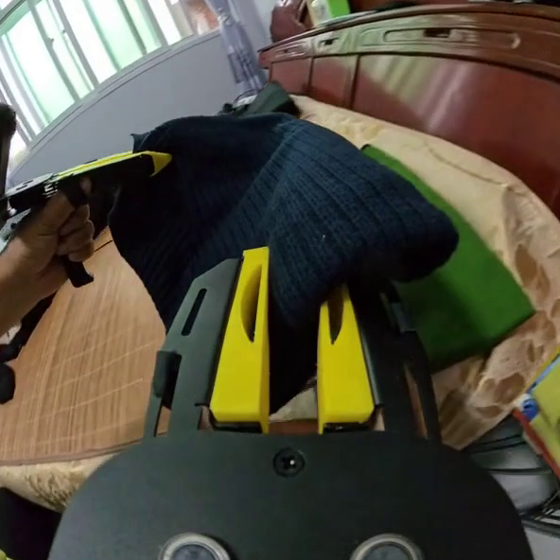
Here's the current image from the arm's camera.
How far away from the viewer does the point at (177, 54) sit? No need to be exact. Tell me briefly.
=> The point at (177, 54) is at a depth of 1.61m.
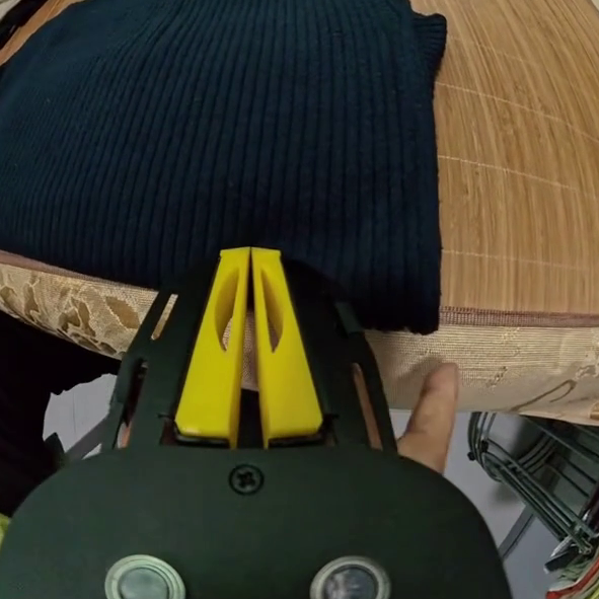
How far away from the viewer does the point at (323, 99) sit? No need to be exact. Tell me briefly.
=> The point at (323, 99) is at a depth of 0.16m.
